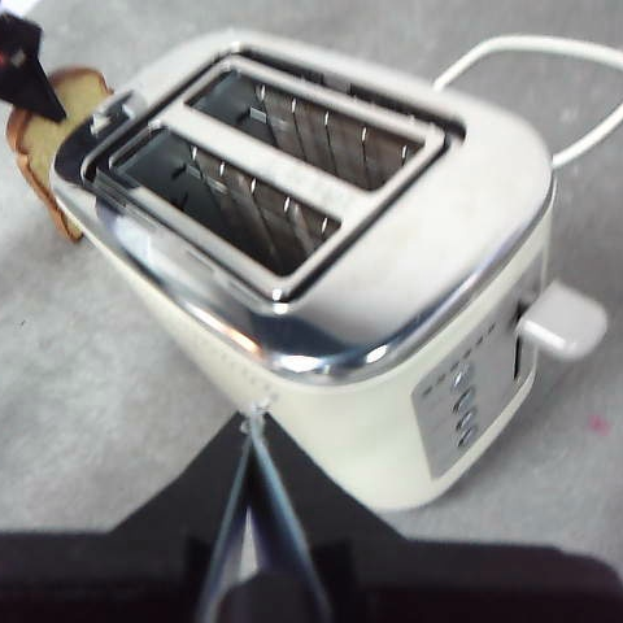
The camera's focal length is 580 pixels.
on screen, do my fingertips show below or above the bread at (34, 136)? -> Below
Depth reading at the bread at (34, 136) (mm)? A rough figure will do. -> 500mm
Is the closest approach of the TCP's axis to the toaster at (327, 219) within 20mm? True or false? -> False
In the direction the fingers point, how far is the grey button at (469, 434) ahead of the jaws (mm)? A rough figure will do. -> 133mm
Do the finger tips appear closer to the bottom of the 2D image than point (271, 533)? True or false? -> False
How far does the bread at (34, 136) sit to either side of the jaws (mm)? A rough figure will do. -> Left 192mm
